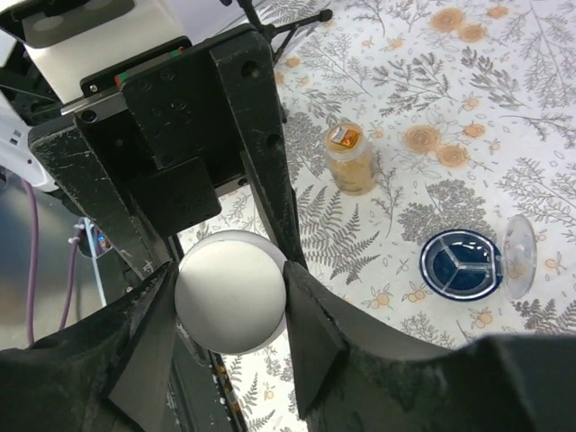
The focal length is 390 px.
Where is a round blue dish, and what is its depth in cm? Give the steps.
Location: (463, 264)
Edge pixels: (461, 229), (461, 301)
Apparent size = 301 - 229 = 72 px
Physical size ≈ 7.2 cm
Distance = focal length * physical size / apparent size = 390 * 7.2 / 72 = 39.0 cm
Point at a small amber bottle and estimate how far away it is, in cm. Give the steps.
Location: (349, 157)
Edge pixels: (328, 166), (373, 151)
Apparent size = sqrt((373 - 328)^2 + (166 - 151)^2) = 47 px
Physical size ≈ 4.9 cm
Distance = focal length * physical size / apparent size = 390 * 4.9 / 47 = 40.7 cm
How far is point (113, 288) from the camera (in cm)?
56.7
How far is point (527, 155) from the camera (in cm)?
41.1
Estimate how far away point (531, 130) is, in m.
0.418
